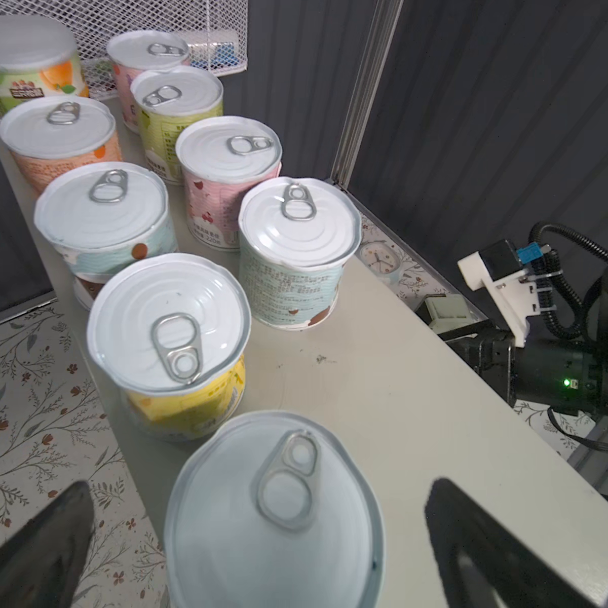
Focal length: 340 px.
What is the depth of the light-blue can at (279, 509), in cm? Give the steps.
True size ≈ 7.5 cm
Endpoints: (167, 509), (379, 509)
Size in pixels = 379 - 167 = 212 px
Depth = focal length × true size / size in pixels = 340 × 7.5 / 212 = 12.0 cm
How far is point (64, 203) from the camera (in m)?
0.201
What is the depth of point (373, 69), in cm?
73.9
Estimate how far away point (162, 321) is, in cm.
16.1
